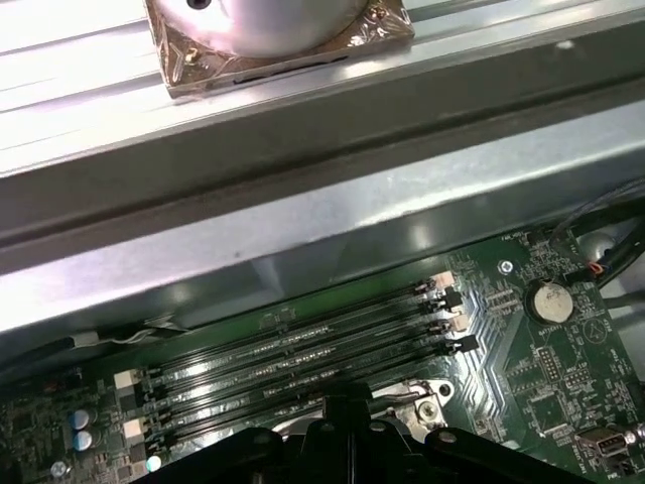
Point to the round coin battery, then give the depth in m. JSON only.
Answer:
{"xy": [550, 301], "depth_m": 0.198}

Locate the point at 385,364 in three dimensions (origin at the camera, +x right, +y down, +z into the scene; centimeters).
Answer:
(3.0, 5.7, 19.2)

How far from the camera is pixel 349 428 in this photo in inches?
4.54

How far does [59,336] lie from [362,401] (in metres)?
0.105

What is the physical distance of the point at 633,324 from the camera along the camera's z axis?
0.220 metres

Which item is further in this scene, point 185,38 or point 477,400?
point 185,38

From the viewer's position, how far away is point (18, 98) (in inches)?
9.37

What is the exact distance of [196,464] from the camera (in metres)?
0.091

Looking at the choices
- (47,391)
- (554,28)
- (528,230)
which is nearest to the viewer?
(47,391)

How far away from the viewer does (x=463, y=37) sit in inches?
10.31

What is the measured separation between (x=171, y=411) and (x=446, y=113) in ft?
0.587

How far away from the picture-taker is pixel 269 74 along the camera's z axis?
0.249m

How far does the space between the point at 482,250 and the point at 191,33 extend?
0.695 ft

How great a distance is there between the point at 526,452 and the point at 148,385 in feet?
0.589

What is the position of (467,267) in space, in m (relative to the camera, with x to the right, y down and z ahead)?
(0.075, 0.011, 0.206)

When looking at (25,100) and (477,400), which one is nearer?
(477,400)

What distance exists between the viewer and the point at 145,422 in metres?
0.168

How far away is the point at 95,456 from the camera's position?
0.178 meters

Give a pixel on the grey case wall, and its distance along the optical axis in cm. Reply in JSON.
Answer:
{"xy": [302, 212], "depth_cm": 5.2}
